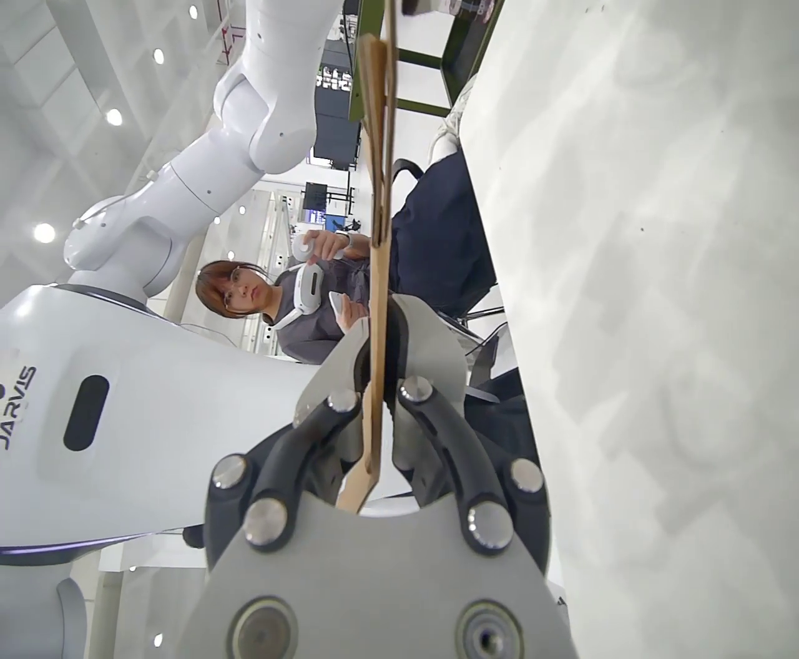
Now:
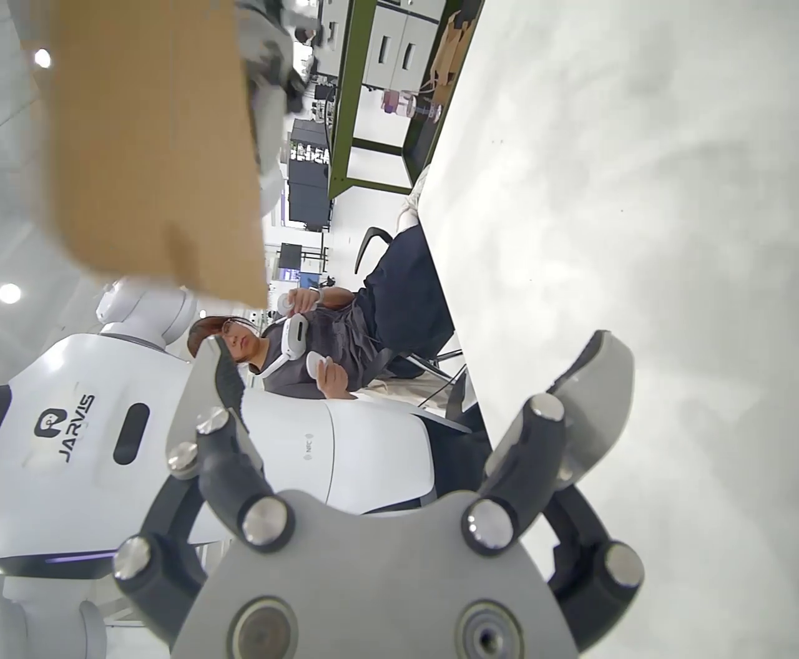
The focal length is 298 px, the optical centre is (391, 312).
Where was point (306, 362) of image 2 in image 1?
[321, 315]
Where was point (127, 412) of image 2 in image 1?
[80, 387]
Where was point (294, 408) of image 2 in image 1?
[295, 379]
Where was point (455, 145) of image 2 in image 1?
[520, 27]
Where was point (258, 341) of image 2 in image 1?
[271, 291]
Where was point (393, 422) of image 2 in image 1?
hidden
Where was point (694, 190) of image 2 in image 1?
out of view
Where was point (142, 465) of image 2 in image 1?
[102, 451]
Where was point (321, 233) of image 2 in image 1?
[347, 172]
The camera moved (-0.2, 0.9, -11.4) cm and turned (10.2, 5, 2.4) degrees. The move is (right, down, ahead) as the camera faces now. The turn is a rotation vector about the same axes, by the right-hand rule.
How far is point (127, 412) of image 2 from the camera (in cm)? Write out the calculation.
Same point in image 1: (80, 387)
Lens distortion: too large to triangulate
Depth by eye ≈ 32.9 cm
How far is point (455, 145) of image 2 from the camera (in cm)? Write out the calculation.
Same point in image 1: (520, 27)
Lens distortion: too large to triangulate
Depth by eye ≈ 51.8 cm
